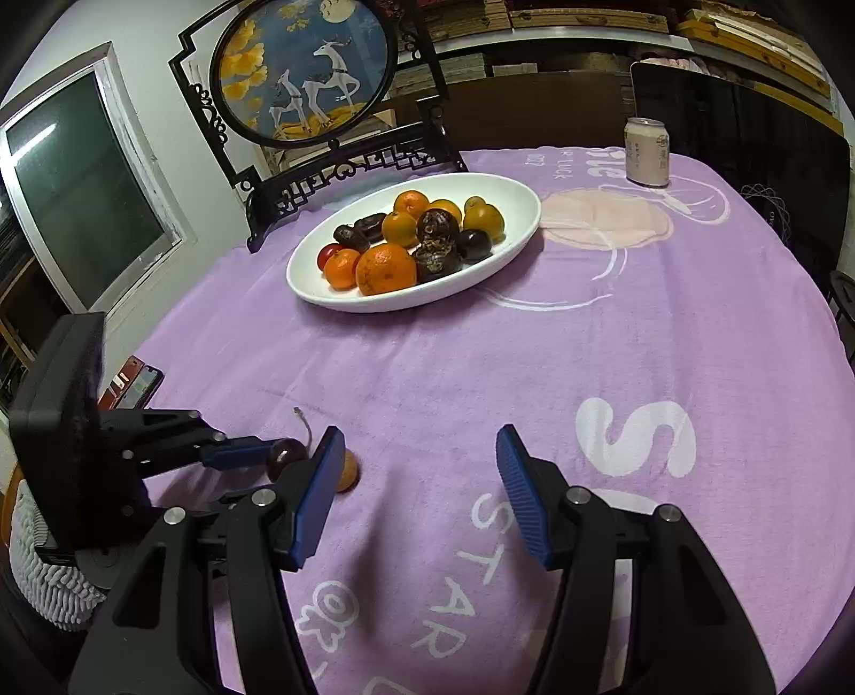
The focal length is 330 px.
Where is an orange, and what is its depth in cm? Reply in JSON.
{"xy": [384, 269], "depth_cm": 22.7}
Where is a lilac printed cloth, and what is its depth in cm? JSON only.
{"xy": [657, 348], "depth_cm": 16.8}
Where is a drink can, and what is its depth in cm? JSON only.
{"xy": [645, 136], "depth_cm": 27.5}
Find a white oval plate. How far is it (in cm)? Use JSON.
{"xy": [518, 203], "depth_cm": 30.0}
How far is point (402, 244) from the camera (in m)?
0.309
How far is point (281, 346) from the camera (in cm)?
27.2
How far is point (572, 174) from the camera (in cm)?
38.7
